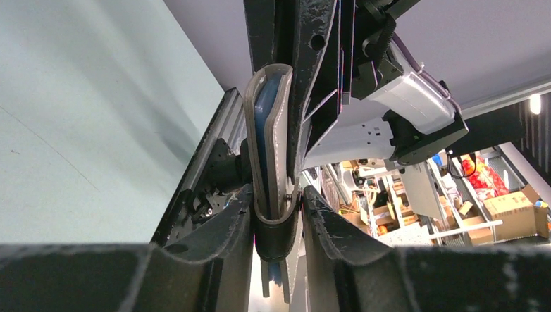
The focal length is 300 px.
**Question:** Find the distance between point x=339, y=77 and the camera. [centimeters]
**Answer:** 20.5

**Question:** Depth-wise, the holder at x=269, y=123 or point x=244, y=247: which comes first?
**Answer:** point x=244, y=247

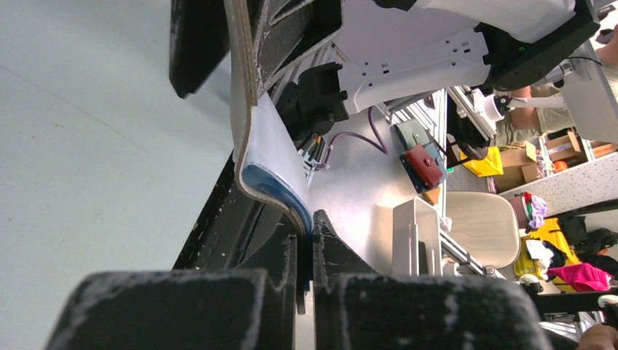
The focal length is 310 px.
**Question:** Find the distance between point x=36, y=100 and the camera. [centimeters]
**Answer:** 33.5

**Question:** Depth-wise, point x=215, y=216 or point x=352, y=149: which comes first?
**Answer:** point x=215, y=216

